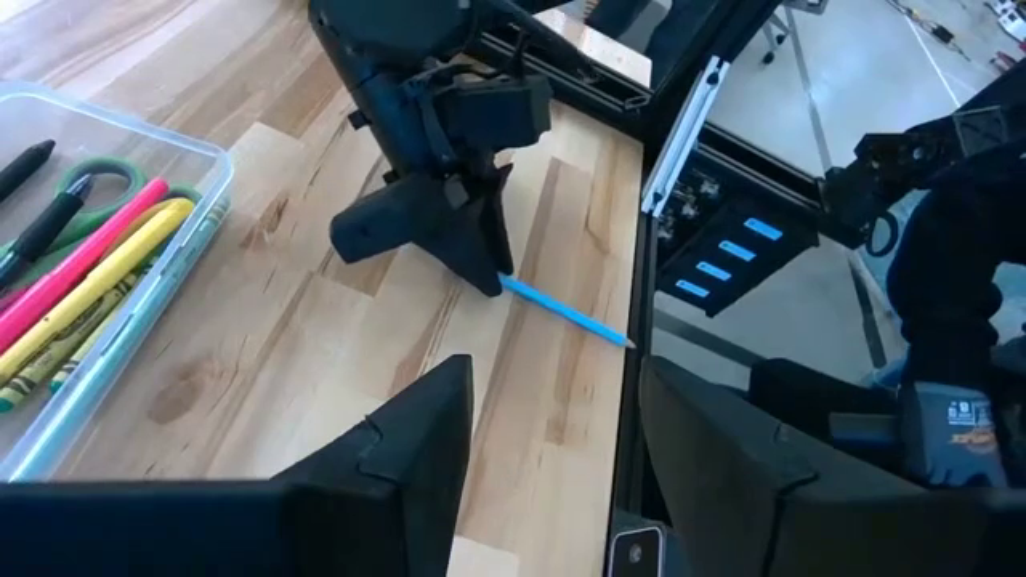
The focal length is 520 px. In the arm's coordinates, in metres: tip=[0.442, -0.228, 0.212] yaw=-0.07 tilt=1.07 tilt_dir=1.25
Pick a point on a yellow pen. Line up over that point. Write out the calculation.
Yellow pen: at (125, 257)
Spot straight below the gripper: (375, 562)
Offset right in the image ~ -0.157 m
Offset up in the image ~ 0.128 m
Image right, in the arm's axes = (cos(yaw), sin(yaw)) = (cos(-0.07), sin(-0.07)) = (0.998, -0.070)
Image up, in the arm's axes = (-sin(yaw), cos(yaw)) = (0.070, 0.998)
Move = offset right * image right + offset up * image up = -0.157 * (0.998, -0.070) + 0.128 * (0.070, 0.998) = (-0.148, 0.139) m
New position = tip + move = (0.442, -0.228) + (-0.148, 0.139) = (0.294, -0.089) m
Length of the move = sqrt((-0.148)**2 + 0.139**2) = 0.203 m
Already lined up (within 0.02 m)? 0.203 >= 0.02, so no
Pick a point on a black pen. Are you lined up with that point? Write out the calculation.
Black pen: at (29, 247)
Spot straight below the gripper: (375, 562)
Offset right in the image ~ -0.197 m
Offset up in the image ~ 0.124 m
Image right, in the arm's axes = (cos(yaw), sin(yaw)) = (cos(-0.07), sin(-0.07)) = (0.998, -0.070)
Image up, in the arm's axes = (-sin(yaw), cos(yaw)) = (0.070, 0.998)
Move = offset right * image right + offset up * image up = -0.197 * (0.998, -0.070) + 0.124 * (0.070, 0.998) = (-0.188, 0.138) m
New position = tip + move = (0.442, -0.228) + (-0.188, 0.138) = (0.254, -0.090) m
Length of the move = sqrt((-0.188)**2 + 0.138**2) = 0.233 m
Lined up (within 0.02 m)? 0.233 >= 0.02, so no
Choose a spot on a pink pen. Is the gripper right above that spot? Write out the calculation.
Pink pen: at (52, 287)
Spot straight below the gripper: (375, 562)
Offset right in the image ~ -0.179 m
Offset up in the image ~ 0.104 m
Image right, in the arm's axes = (cos(yaw), sin(yaw)) = (cos(-0.07), sin(-0.07)) = (0.998, -0.070)
Image up, in the arm's axes = (-sin(yaw), cos(yaw)) = (0.070, 0.998)
Move = offset right * image right + offset up * image up = -0.179 * (0.998, -0.070) + 0.104 * (0.070, 0.998) = (-0.171, 0.116) m
New position = tip + move = (0.442, -0.228) + (-0.171, 0.116) = (0.271, -0.112) m
Length of the move = sqrt((-0.171)**2 + 0.116**2) = 0.207 m
Lined up (within 0.02 m)? 0.207 >= 0.02, so no
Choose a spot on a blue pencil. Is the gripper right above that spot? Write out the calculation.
Blue pencil: at (510, 282)
Spot straight below the gripper: (375, 562)
Offset right in the image ~ 0.064 m
Offset up in the image ~ 0.187 m
Image right, in the arm's axes = (cos(yaw), sin(yaw)) = (cos(-0.07), sin(-0.07)) = (0.998, -0.070)
Image up, in the arm's axes = (-sin(yaw), cos(yaw)) = (0.070, 0.998)
Move = offset right * image right + offset up * image up = 0.064 * (0.998, -0.070) + 0.187 * (0.070, 0.998) = (0.077, 0.182) m
New position = tip + move = (0.442, -0.228) + (0.077, 0.182) = (0.519, -0.046) m
Length of the move = sqrt(0.077**2 + 0.182**2) = 0.198 m
Lined up (within 0.02 m)? 0.198 >= 0.02, so no
